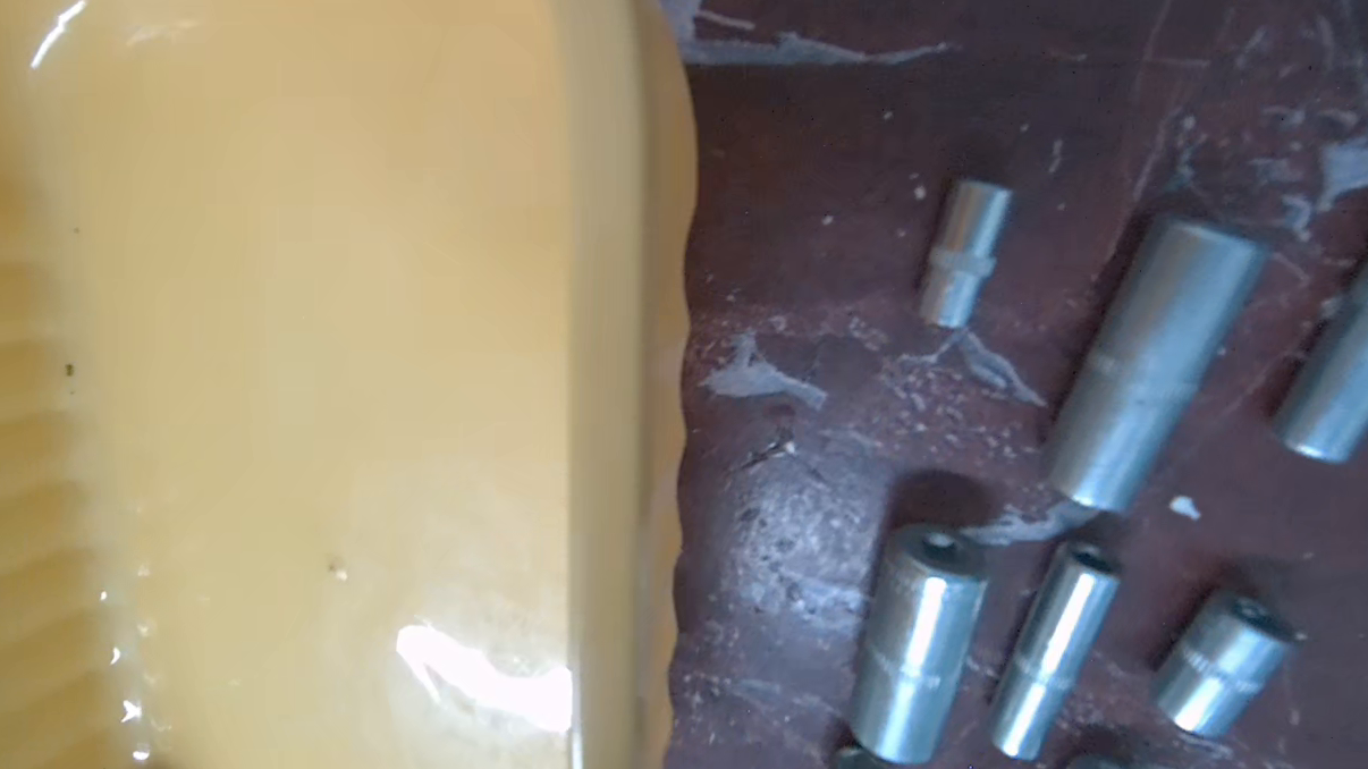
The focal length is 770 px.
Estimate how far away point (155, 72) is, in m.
0.145
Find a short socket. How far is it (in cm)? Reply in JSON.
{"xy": [1235, 644], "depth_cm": 14.6}
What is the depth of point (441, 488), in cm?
15.3
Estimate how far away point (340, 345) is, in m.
0.151
